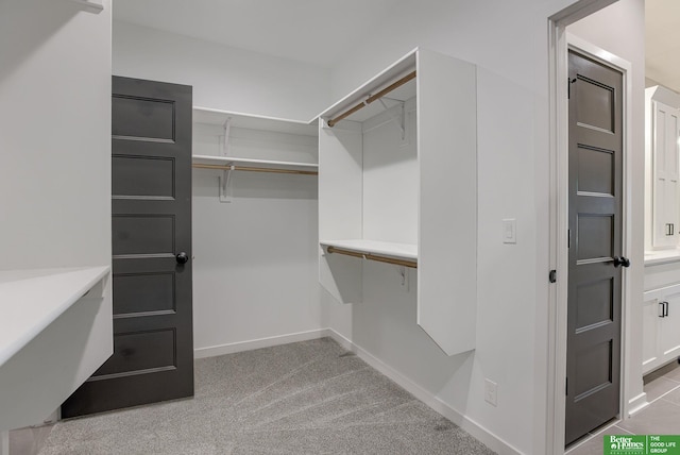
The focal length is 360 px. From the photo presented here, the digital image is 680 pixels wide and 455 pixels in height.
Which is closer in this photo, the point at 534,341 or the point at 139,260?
the point at 534,341

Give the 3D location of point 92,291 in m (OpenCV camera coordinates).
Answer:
(-0.84, 0.22, 1.21)

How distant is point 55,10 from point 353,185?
2018 mm

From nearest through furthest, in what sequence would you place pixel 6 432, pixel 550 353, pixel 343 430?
pixel 6 432 → pixel 550 353 → pixel 343 430

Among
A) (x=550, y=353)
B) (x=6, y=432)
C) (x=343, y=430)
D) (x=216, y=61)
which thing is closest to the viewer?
(x=6, y=432)

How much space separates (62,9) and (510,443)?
2502mm

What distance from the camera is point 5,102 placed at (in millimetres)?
1055

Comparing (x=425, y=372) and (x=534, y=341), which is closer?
(x=534, y=341)

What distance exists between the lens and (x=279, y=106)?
3285mm

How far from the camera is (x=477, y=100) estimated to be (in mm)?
1847

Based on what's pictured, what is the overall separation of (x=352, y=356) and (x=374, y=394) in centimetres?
67

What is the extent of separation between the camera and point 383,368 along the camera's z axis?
106 inches

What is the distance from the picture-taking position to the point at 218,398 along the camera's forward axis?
236cm

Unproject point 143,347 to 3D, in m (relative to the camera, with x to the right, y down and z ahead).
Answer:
(-1.25, 0.76, 2.27)

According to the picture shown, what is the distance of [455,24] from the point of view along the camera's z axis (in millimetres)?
1994

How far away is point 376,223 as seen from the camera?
2.71 meters

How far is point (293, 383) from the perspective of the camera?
256 centimetres

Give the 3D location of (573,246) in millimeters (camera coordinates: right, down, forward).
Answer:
(1191, 95, 1813)

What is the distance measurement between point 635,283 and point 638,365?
0.51 m

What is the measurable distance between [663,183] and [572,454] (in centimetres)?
259

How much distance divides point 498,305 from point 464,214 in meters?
0.48

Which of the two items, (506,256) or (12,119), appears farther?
(506,256)

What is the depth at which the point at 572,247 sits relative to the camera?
181 centimetres
